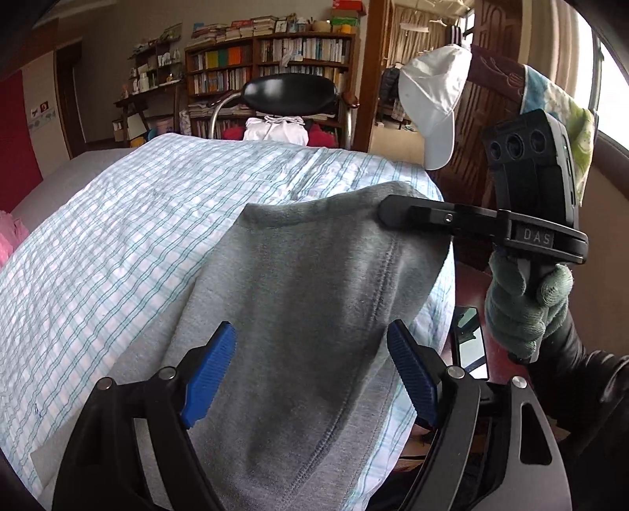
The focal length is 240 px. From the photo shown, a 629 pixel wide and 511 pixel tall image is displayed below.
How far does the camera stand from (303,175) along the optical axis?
451 millimetres

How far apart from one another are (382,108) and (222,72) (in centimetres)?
254.1

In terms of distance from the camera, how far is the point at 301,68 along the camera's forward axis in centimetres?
150.3

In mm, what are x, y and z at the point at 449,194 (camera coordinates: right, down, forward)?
(1161, -542, 1744)

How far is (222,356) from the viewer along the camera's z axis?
9.6 cm

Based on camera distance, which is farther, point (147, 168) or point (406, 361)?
point (147, 168)

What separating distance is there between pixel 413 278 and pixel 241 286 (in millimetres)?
136

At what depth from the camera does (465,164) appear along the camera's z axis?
148.2 centimetres

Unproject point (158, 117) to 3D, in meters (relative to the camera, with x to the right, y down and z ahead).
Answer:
(-2.002, -1.858, 2.290)

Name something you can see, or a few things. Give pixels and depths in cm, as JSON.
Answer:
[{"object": "blue-checked sheet", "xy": [117, 236], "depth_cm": 33.8}, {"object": "white cap", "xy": [432, 102], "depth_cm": 33.1}, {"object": "black chair", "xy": [290, 92], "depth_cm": 93.8}, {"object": "dark phone", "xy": [468, 338], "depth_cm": 38.4}]

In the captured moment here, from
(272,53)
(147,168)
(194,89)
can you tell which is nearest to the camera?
(147,168)

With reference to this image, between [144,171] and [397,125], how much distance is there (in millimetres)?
3931

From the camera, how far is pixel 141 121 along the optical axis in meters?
2.33

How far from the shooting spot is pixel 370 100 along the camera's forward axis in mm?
1713

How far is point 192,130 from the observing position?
2.16 metres

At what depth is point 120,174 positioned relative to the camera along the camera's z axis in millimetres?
477

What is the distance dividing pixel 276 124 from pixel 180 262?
0.71 metres

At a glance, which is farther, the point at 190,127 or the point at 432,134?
the point at 190,127
